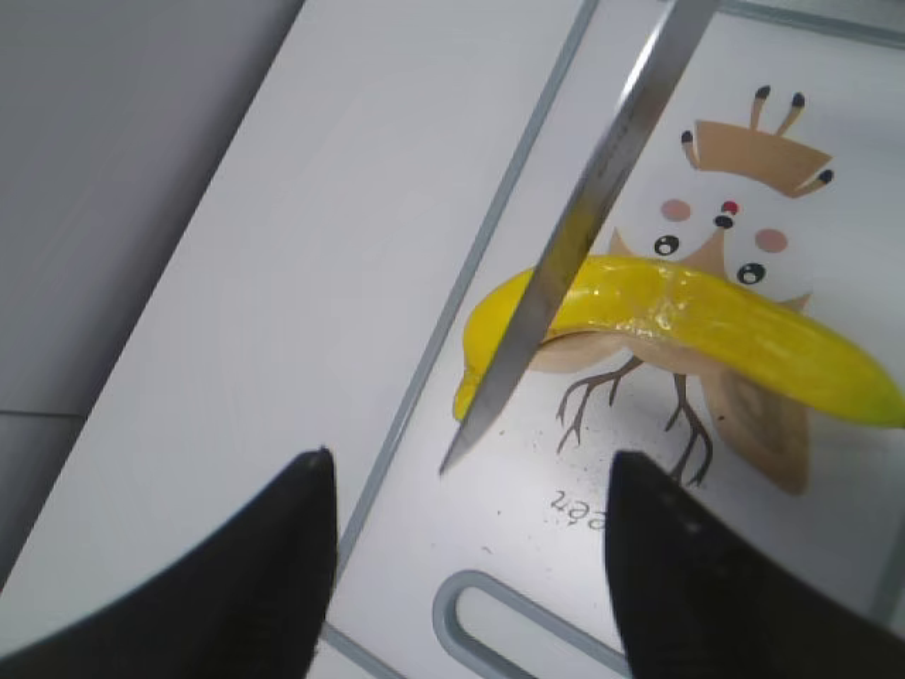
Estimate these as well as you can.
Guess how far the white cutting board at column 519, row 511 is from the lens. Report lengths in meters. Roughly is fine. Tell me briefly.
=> 0.32 m or so.
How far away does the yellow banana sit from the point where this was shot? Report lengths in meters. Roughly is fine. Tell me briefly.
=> Estimated at 0.27 m.
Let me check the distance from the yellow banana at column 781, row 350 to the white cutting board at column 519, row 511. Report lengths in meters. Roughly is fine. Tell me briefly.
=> About 0.13 m.
